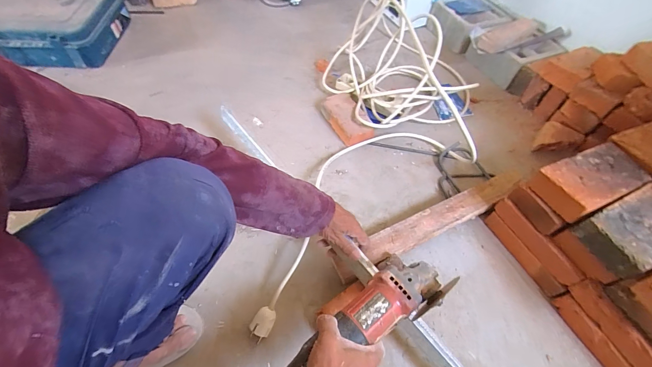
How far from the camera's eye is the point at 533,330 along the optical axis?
0.557 meters

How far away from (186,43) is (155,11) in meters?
0.186

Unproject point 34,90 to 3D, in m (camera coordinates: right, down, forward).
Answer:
(-0.204, -0.065, 0.212)

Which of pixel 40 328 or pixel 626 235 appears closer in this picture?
pixel 40 328

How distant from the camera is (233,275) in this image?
581 mm

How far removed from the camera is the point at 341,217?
1.686 ft

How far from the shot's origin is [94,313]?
25.4 centimetres

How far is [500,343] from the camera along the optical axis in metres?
0.540

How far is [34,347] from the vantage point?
217mm

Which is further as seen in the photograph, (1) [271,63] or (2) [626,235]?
(1) [271,63]

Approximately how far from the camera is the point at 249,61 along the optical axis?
0.948 meters

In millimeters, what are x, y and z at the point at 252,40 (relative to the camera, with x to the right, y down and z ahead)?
(-249, -480, 1016)

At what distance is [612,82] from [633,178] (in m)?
0.367

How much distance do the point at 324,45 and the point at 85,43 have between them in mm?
675

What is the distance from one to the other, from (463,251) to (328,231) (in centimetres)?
32.1

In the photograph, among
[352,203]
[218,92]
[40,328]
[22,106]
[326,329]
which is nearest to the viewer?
[22,106]

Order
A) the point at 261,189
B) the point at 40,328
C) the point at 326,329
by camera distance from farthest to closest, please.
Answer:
the point at 261,189 > the point at 326,329 > the point at 40,328

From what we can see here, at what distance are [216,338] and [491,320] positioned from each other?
1.646 ft

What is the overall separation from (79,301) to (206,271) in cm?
10.4

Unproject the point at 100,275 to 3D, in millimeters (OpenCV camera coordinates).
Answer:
(-184, 75, 247)

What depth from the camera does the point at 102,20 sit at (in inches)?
32.97

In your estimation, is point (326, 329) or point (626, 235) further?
point (626, 235)

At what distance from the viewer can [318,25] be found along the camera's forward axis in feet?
3.557
